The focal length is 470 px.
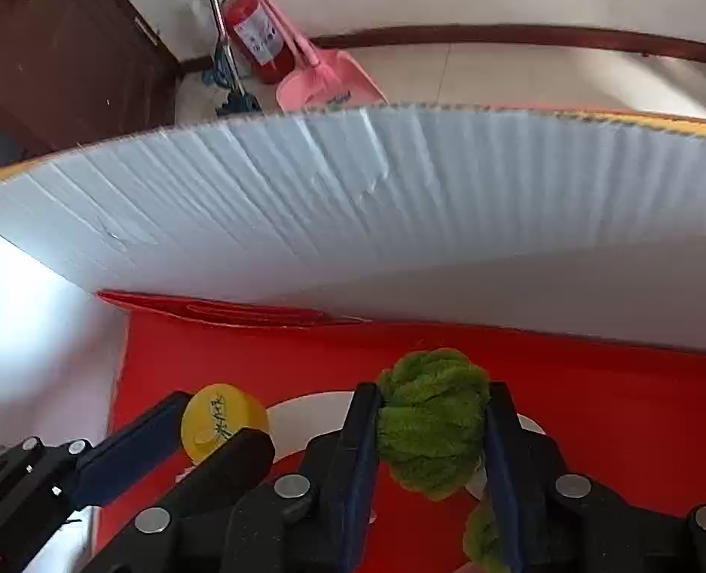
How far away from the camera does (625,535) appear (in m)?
0.055

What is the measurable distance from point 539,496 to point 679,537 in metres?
0.028

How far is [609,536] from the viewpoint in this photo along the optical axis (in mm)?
56

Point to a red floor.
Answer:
(621, 424)

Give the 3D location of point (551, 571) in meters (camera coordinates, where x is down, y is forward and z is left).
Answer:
(0.046, 0.059, -0.030)

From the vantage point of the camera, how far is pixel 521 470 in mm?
80

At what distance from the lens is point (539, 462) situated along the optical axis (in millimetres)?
82

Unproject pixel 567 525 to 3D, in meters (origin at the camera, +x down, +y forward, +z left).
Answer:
(0.041, 0.065, -0.035)

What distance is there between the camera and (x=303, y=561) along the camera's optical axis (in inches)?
2.53

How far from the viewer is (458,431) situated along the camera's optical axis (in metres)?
0.106

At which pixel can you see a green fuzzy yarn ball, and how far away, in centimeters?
[432, 420], 10.8 centimeters

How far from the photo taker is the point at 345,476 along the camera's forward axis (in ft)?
0.274

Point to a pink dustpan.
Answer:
[327,81]

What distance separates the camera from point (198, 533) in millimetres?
71
